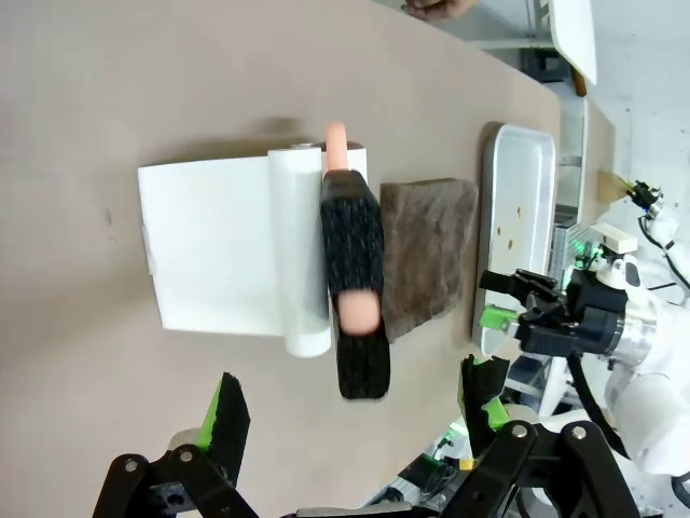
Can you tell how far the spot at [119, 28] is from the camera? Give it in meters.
0.163 meters

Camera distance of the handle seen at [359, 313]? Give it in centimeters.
13.8 centimeters

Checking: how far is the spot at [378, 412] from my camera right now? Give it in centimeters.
45.3 centimeters

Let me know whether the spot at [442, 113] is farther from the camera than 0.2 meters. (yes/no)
yes

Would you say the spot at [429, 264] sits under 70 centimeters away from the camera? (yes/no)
yes

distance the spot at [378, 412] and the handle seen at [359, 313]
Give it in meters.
0.350 meters

